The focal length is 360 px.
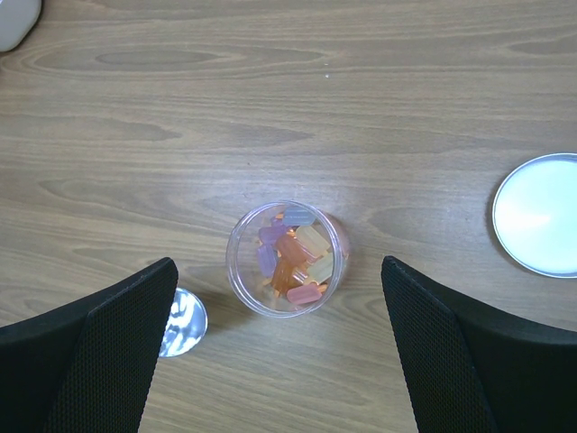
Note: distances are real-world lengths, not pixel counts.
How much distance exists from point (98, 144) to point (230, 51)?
176 mm

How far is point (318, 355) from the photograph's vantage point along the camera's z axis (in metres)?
0.29

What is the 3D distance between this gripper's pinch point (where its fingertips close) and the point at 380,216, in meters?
0.16

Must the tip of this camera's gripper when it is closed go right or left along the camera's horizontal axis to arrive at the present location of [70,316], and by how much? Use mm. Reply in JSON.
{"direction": "left", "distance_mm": 49}

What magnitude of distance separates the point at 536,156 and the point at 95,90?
1.414 ft

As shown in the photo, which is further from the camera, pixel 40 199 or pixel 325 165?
pixel 40 199

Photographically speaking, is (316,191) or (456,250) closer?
(456,250)

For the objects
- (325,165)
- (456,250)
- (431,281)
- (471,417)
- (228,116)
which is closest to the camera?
(471,417)

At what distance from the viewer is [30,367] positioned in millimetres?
67

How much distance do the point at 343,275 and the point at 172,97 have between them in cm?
24.5

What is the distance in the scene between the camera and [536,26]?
26.1 cm

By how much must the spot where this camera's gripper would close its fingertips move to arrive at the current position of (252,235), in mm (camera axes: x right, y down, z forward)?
(-27, -4, 161)

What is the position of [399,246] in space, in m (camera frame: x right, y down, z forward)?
(0.086, 0.022, 0.281)

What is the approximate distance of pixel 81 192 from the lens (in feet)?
1.27

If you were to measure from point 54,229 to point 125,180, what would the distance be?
110mm

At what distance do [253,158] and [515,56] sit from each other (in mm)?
223

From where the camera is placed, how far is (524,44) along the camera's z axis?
0.26 m

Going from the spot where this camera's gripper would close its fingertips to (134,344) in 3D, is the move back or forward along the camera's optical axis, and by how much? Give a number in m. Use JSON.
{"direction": "back", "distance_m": 0.039}

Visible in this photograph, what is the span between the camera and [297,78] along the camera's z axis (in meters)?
0.32

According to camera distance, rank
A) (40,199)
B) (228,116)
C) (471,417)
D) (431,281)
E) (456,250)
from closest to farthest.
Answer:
(471,417), (431,281), (456,250), (228,116), (40,199)

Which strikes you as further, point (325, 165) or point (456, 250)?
point (325, 165)

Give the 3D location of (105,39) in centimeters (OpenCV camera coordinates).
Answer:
(-20.7, -20.0, 39.1)

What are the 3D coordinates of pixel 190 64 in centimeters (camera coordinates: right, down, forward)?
(-10.1, -15.5, 35.4)

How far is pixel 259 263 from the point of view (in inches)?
12.08

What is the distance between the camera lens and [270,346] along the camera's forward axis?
307mm

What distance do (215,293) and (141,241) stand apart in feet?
0.32

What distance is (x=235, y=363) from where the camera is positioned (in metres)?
0.32
